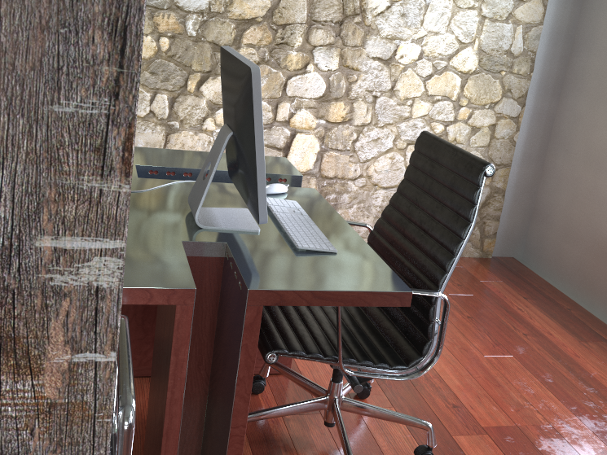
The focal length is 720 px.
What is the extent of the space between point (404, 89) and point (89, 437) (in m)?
3.31

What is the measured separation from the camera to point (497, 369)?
3068mm

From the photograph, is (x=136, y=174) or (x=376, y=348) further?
(x=136, y=174)

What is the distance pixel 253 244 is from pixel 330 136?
6.53ft

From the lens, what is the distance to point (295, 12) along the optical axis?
3579 millimetres

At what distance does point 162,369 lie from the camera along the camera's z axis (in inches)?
71.9

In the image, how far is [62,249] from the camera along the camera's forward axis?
741 millimetres

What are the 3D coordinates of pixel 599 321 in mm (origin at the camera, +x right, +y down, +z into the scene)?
(1511, 476, 3720)

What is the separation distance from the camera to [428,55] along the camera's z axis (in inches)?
152

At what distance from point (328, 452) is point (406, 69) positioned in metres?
2.21

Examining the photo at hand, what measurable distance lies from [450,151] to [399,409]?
102cm

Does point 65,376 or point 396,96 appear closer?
point 65,376

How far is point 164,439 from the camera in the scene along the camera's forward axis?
1765mm

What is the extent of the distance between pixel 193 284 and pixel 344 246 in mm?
542

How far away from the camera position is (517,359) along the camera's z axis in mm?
3184

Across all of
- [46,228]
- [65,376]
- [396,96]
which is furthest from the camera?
[396,96]

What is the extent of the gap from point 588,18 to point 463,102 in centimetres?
84

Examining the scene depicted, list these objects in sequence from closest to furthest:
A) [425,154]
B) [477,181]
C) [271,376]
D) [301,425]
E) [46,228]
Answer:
[46,228] → [477,181] → [425,154] → [301,425] → [271,376]

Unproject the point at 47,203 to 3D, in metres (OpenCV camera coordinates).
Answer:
(-0.26, -0.02, 0.72)

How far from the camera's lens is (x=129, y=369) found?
1.41 m

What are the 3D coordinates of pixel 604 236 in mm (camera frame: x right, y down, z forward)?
(1588, 46, 3807)

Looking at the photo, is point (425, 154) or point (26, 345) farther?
point (425, 154)

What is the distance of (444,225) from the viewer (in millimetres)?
2134
